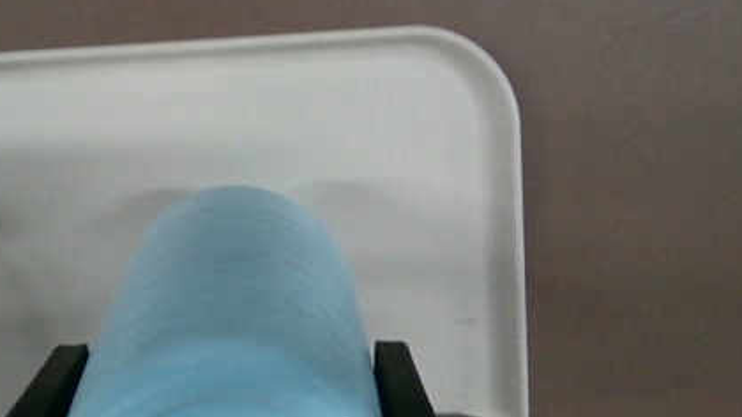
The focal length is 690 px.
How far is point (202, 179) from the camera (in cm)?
23.5
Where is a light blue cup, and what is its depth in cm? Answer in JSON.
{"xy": [225, 410], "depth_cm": 11.0}
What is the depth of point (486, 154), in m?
0.234
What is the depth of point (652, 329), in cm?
24.1
